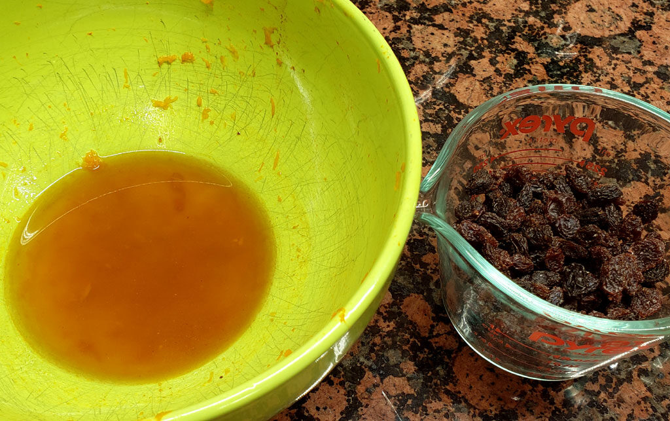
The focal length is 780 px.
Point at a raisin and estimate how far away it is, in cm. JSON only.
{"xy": [620, 276], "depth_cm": 27.8}
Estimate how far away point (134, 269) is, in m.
0.318
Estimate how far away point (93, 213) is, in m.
0.336
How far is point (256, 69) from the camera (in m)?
0.336
